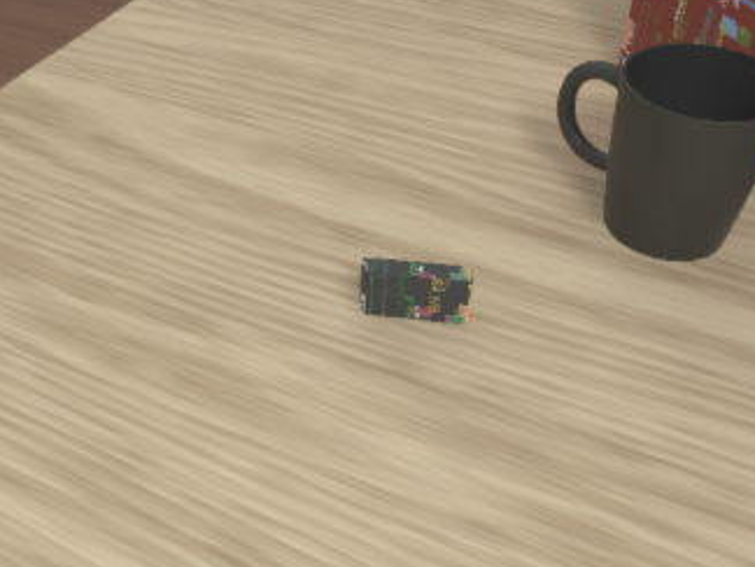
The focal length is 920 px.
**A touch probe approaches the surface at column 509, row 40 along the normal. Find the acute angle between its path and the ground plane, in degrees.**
around 90 deg

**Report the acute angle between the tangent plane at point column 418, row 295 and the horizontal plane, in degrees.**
around 90 deg

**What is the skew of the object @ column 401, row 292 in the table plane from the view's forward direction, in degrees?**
around 86 deg

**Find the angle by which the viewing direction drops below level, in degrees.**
around 42 deg

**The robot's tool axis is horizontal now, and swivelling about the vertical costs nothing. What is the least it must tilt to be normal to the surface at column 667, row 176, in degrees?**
around 4 deg

